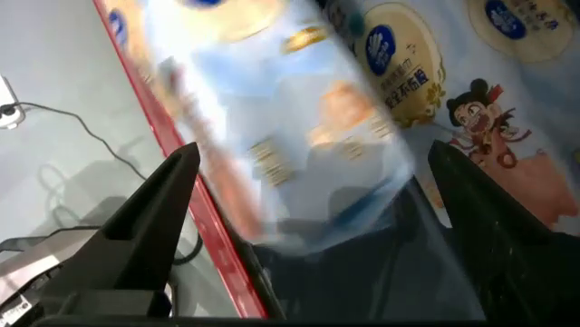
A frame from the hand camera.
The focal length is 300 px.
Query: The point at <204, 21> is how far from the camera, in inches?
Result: The camera is 4.8 in from the point at <204, 21>.
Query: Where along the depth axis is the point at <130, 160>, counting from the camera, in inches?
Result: About 43.3 in.
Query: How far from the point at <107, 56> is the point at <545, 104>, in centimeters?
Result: ~134.6 cm
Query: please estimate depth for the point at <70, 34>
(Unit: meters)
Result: 1.138 m.
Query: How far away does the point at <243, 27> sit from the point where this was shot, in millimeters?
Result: The depth is 121 mm.
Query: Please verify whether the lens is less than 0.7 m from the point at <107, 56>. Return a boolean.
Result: False
